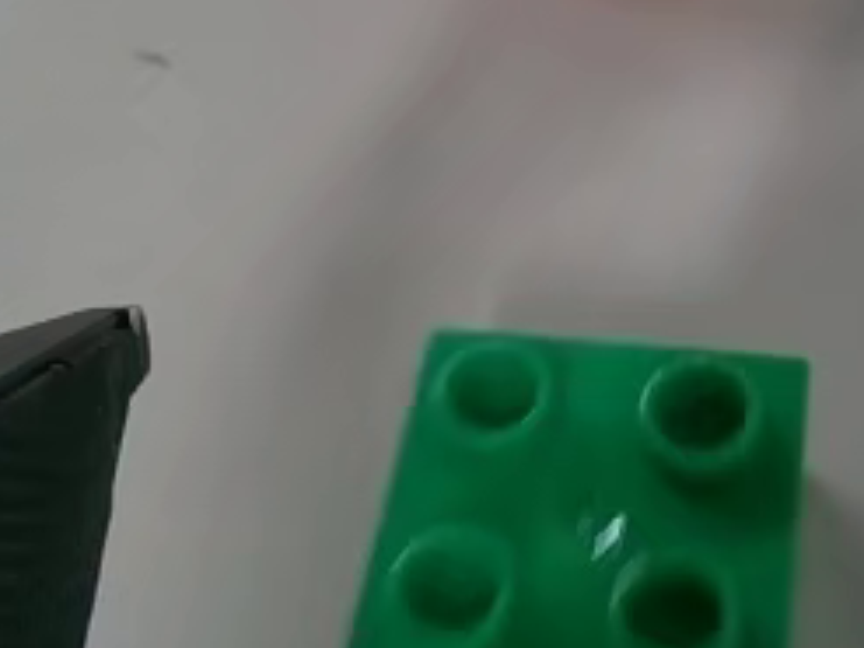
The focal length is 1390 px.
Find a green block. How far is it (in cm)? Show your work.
Position in the image: (578, 565)
Edges: (371, 545), (795, 587)
Size in the image = sqrt((795 - 371)**2 + (587 - 545)**2) = 426 px
Real size ~ 3.1 cm
Depth = focal length * real size / size in the image = 1390 * 3.1 / 426 = 10.1 cm
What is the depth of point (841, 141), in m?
0.146
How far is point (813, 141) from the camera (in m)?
0.147
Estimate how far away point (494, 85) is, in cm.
15.7
